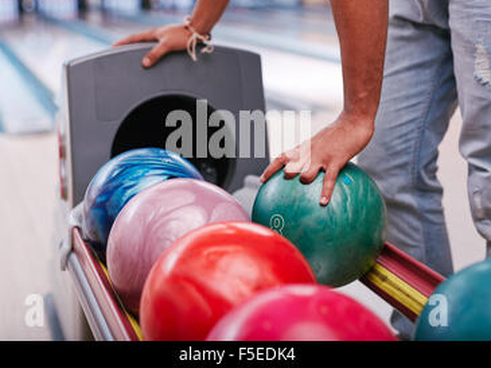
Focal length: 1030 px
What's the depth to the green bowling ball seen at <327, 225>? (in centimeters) 155.8 cm
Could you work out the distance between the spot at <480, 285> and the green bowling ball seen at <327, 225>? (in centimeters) 34.2 cm
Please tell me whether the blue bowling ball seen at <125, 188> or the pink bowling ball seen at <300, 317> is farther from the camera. the blue bowling ball
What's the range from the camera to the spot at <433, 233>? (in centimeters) 188.3 cm
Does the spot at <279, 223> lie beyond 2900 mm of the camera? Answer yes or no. no
